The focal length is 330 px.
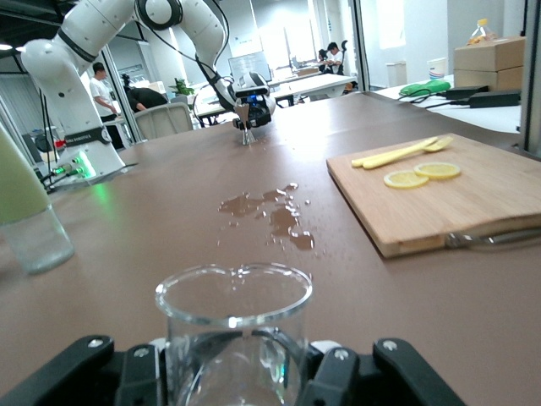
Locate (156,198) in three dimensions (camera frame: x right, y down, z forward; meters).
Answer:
(-0.246, -0.013, 0.694)

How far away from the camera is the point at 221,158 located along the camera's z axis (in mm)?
908

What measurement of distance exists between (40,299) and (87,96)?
29.23 inches

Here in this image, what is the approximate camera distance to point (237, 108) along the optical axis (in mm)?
1006

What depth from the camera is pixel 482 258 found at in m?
0.293

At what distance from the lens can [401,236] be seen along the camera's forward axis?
0.322m

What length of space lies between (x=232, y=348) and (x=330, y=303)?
0.183m

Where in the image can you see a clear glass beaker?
[234, 325]

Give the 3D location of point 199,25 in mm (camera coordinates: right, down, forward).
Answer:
(-215, -523, 951)

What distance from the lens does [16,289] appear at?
43.9cm

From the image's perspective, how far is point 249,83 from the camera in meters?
1.065

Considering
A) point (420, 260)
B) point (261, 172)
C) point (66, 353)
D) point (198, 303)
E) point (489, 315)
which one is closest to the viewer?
point (66, 353)

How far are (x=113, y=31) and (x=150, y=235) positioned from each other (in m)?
0.726

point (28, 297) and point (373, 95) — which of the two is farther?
point (373, 95)

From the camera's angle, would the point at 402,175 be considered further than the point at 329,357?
Yes

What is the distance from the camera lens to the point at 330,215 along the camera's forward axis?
0.442 metres

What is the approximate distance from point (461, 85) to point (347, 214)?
0.941 m

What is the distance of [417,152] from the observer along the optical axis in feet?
1.758
